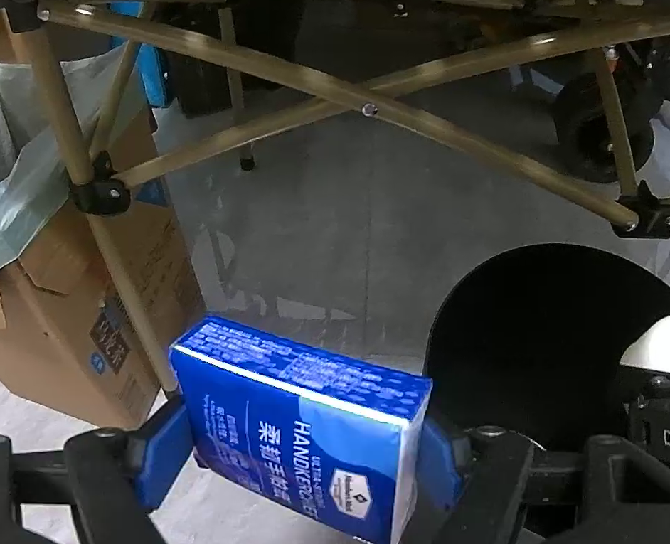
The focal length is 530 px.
**Question:** How far apart, point to point, are the surface at (56, 535) and the surface at (567, 481)?
a) 56.7 centimeters
b) 115.2 centimeters
**Answer:** a) 56.7 centimeters

**Question:** I wonder if the surface at (484, 513) is further away from the camera than the surface at (15, 427).
a) No
b) Yes
**Answer:** a) No

**Question:** Distance from the surface at (279, 439) to the surface at (484, 513)?
a) 3.9 centimeters
b) 1.2 centimeters
c) 7.0 centimeters
d) 2.2 centimeters
**Answer:** c) 7.0 centimeters

**Question:** Estimate depth: the surface at (279, 439).
a) 13.0 centimeters
b) 47.2 centimeters
c) 24.8 centimeters
**Answer:** a) 13.0 centimeters

